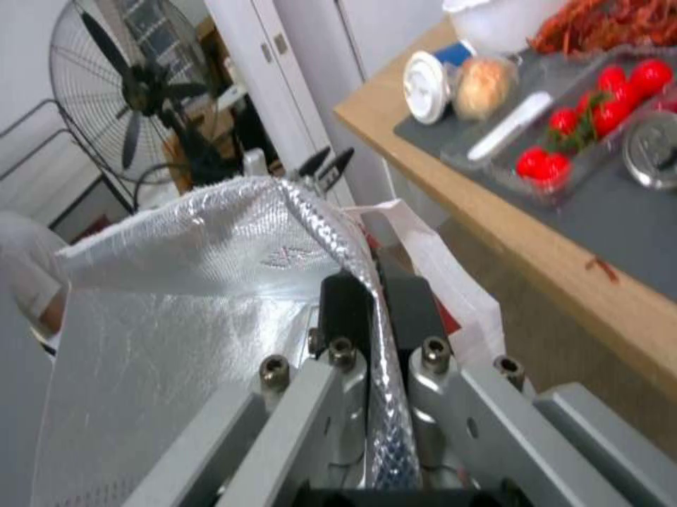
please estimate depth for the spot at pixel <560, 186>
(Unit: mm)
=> 329
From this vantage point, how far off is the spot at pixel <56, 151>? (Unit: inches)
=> 113.2
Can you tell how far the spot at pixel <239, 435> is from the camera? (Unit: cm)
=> 7.7
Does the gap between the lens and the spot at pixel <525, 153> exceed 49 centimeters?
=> No
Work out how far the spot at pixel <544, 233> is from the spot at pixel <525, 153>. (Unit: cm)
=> 8.0
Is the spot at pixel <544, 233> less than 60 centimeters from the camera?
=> Yes
